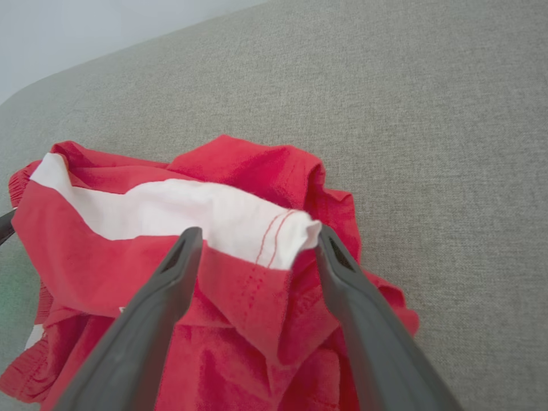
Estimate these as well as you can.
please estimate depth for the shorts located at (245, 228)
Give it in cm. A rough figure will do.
11 cm
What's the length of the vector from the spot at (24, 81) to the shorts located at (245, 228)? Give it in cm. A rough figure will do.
89 cm
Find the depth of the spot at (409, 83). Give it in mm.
186 mm
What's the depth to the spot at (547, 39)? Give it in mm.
172 mm
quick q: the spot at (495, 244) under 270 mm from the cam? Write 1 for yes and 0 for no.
1
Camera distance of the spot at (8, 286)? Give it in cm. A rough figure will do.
24 cm
